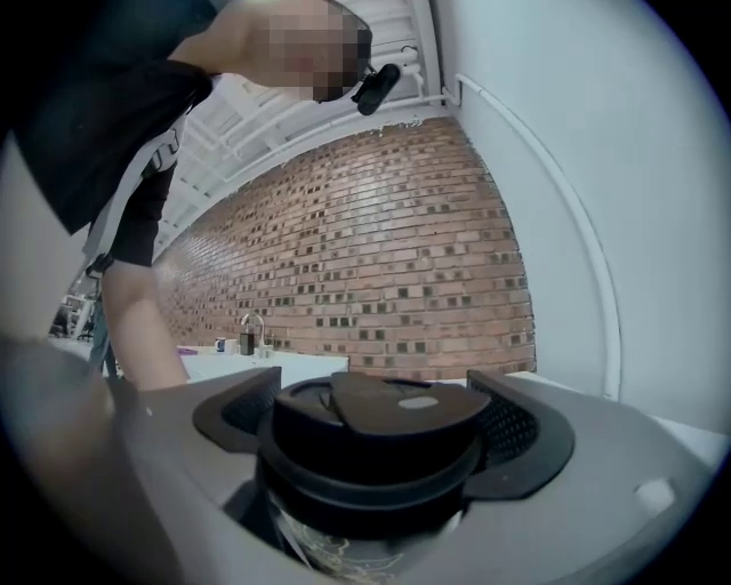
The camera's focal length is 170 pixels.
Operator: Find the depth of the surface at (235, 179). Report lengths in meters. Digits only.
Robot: 1.499
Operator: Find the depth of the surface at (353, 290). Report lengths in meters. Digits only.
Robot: 0.838
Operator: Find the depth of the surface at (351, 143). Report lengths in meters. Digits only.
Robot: 1.130
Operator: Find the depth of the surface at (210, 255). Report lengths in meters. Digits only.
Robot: 1.396
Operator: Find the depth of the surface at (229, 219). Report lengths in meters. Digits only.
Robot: 1.420
